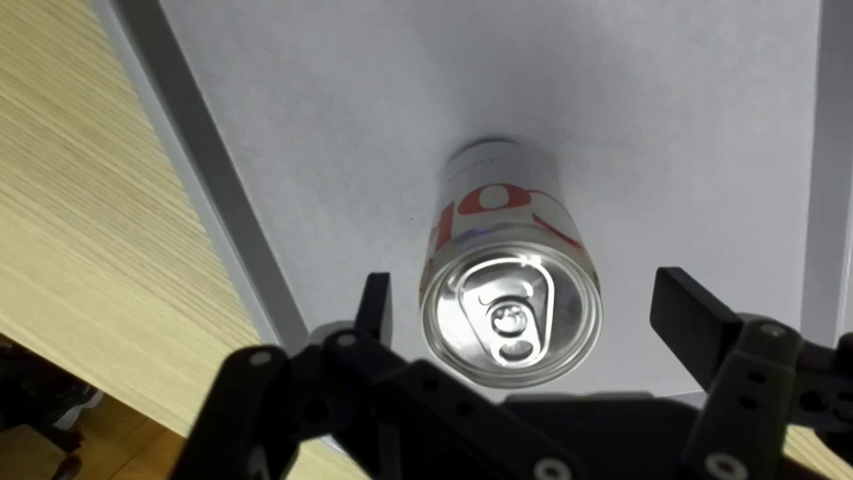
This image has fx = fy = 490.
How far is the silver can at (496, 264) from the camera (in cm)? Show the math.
True size: about 5.0 cm
Edges: (422, 275), (587, 251)
Size in pixels = sqrt((587 - 422)^2 + (275 - 251)^2) = 167 px
Depth = focal length * true size / size in pixels = 490 * 5.0 / 167 = 14.7 cm
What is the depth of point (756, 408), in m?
0.081
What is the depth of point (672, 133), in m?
0.219
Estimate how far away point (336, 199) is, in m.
0.247
